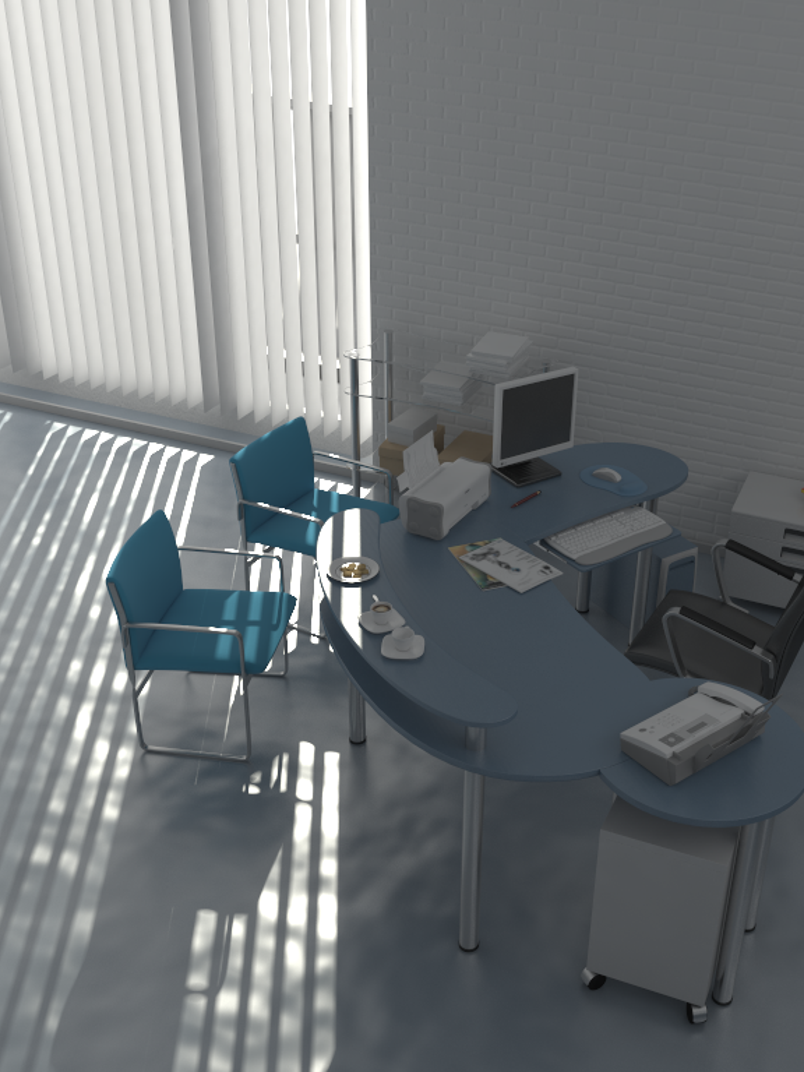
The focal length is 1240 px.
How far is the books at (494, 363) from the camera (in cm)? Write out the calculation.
Edge pixels: (466, 362), (527, 362)
Real size ≈ 27.2 cm
Size in the image = 527 − 466 = 61 px
Depth = focal length × real size ÷ size in the image = 1240 × 27.2 ÷ 61 = 552.9 cm
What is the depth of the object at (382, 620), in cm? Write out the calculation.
Edge pixels: (359, 622), (405, 621)
Real size ≈ 13.2 cm
Size in the image = √((405 − 359)² + (622 − 621)²) = 46 px
Depth = focal length × real size ÷ size in the image = 1240 × 13.2 ÷ 46 = 355.8 cm
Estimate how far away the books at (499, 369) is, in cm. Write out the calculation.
Edge pixels: (467, 362), (528, 363)
Real size ≈ 27.2 cm
Size in the image = √((528 − 467)² + (363 − 362)²) = 61 px
Depth = focal length × real size ÷ size in the image = 1240 × 27.2 ÷ 61 = 552.9 cm
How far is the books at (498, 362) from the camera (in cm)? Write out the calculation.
Edge pixels: (467, 361), (527, 362)
Real size ≈ 26.8 cm
Size in the image = √((527 − 467)² + (362 − 361)²) = 60 px
Depth = focal length × real size ÷ size in the image = 1240 × 26.8 ÷ 60 = 553.9 cm
